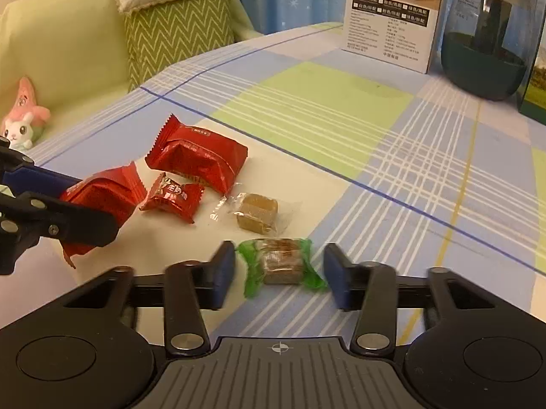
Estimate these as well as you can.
how wide would u say the red packet at <206, 155> is
Report lengths in cm.
Answer:
3.3 centimeters
How long would a straight line from the red packet at <206, 155> to the red-wrapped candy at <173, 197> be (cm)?
Answer:
3.4 centimeters
What's the depth of the red packet at <206, 155> in this frame (cm)?
Answer:
20.0 centimeters
wondering how long the red packet at <206, 155> is
Report lengths in cm.
Answer:
6.0 centimeters
